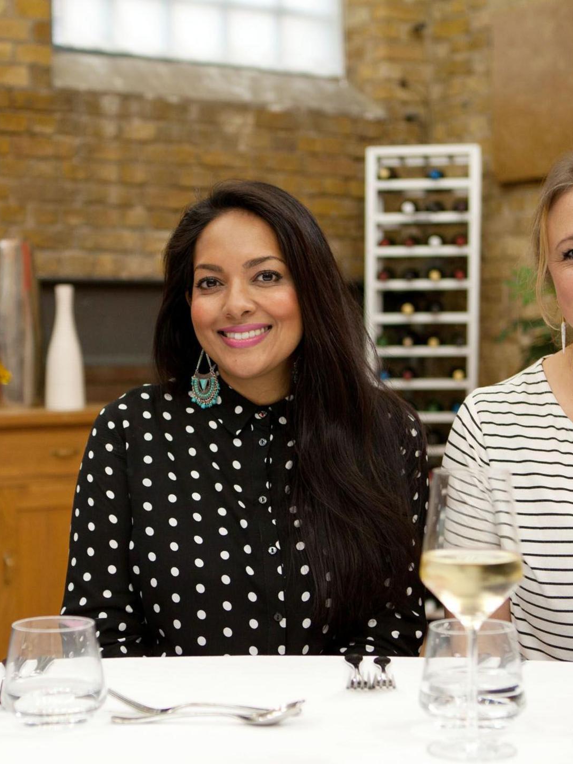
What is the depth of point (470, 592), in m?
1.08
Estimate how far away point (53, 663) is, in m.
1.20
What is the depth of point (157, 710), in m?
1.26
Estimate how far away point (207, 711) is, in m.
1.24
